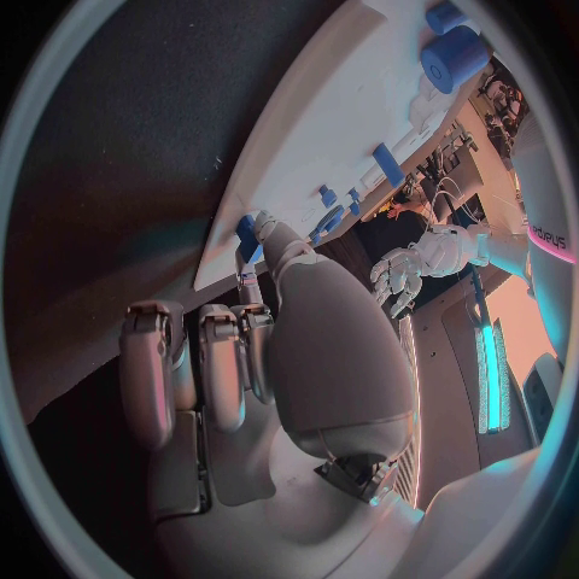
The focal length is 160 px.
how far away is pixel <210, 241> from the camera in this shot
approx. 11.6 centimeters
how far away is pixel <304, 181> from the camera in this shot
approx. 11.0 centimeters
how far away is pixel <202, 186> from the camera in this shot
approx. 7.5 centimeters
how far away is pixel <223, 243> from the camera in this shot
approx. 13.2 centimeters
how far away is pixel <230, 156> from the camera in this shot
approx. 7.1 centimeters
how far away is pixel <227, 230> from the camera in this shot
approx. 11.9 centimeters
